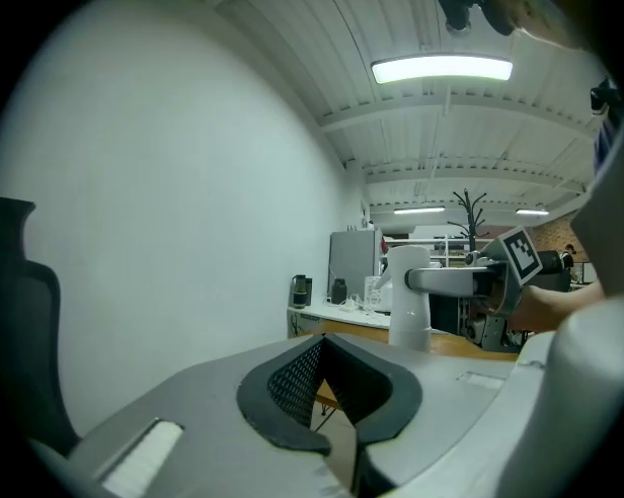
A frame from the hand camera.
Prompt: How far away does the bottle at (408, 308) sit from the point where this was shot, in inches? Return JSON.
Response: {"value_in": 6.2}

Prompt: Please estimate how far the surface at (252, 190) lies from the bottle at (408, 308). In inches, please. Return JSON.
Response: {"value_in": 34.7}

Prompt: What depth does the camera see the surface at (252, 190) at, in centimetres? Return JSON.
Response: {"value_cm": 80.3}

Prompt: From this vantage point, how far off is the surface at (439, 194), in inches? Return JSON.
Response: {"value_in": 104.3}

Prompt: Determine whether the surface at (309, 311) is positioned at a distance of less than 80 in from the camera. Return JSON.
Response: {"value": true}

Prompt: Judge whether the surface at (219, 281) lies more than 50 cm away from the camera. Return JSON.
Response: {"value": true}

